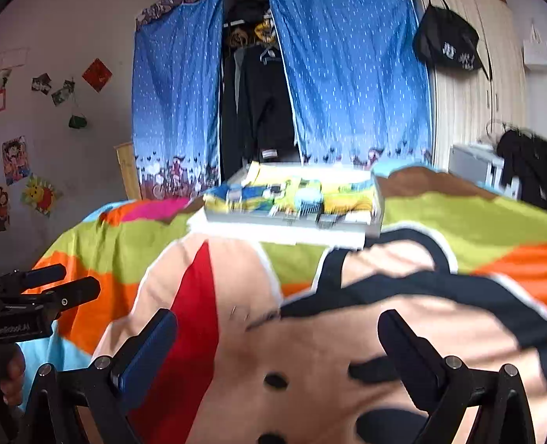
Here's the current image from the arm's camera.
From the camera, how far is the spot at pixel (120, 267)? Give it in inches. 18.4 in
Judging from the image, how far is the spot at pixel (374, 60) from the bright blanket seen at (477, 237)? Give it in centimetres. 92.5 cm
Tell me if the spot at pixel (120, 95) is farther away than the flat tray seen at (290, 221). yes
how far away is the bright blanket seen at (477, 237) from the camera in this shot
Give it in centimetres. 33.0 cm
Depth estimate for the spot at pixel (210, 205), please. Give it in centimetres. 49.1 cm
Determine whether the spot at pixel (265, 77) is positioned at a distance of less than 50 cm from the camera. no
